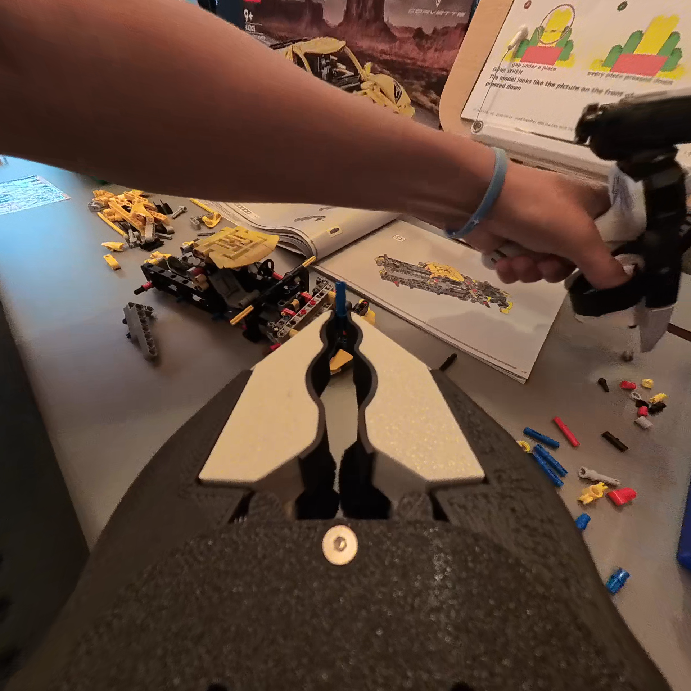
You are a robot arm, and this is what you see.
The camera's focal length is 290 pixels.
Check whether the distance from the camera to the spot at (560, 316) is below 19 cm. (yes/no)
no
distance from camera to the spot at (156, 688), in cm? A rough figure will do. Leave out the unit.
4
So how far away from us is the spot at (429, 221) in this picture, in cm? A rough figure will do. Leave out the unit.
23
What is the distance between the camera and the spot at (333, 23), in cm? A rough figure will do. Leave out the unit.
41
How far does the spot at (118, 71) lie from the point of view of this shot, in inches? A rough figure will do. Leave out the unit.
5
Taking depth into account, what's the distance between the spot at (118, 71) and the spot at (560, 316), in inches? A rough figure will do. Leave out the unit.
16
